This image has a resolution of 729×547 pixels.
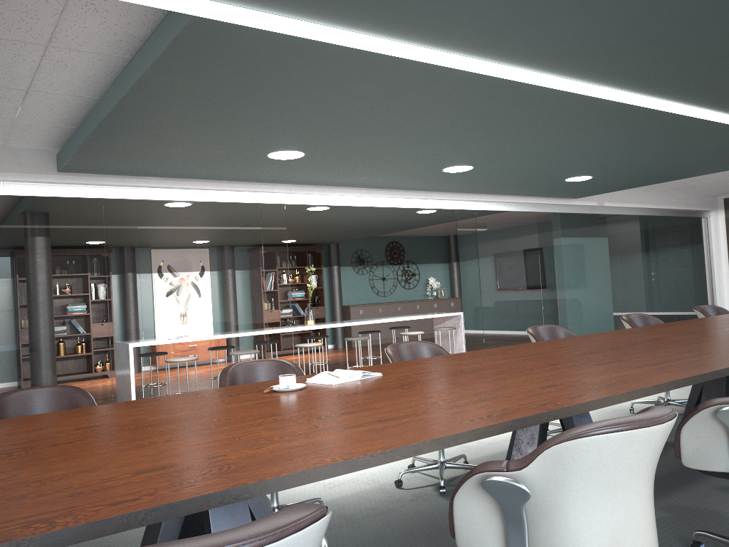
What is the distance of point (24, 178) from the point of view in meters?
4.29

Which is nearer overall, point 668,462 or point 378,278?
point 668,462

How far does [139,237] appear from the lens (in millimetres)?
4787

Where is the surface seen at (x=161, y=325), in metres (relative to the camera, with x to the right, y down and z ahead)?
(-1.55, 0.40, 4.85)

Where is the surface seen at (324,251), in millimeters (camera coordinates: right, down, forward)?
(-800, -446, 12553)

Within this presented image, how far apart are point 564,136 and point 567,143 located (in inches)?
9.8

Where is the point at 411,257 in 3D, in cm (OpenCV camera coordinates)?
(102, -35, 1380)

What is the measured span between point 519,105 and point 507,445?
7.15ft

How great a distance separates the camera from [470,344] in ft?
21.9

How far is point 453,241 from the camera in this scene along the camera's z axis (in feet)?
46.7

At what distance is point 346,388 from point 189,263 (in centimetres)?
295

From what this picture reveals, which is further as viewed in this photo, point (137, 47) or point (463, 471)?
point (463, 471)

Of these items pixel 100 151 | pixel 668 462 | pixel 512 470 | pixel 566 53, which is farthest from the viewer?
pixel 100 151

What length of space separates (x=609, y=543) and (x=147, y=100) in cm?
262

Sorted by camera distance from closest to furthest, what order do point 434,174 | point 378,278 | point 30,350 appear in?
1. point 30,350
2. point 434,174
3. point 378,278

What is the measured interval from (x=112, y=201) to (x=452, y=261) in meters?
10.3

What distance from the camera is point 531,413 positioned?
1.75 m

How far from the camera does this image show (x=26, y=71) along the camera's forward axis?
294cm

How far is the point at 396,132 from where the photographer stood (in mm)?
3877

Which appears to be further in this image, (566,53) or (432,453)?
(432,453)

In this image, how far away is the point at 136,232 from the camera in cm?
478

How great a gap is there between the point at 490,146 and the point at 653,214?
5.35 meters

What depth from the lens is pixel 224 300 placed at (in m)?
5.14
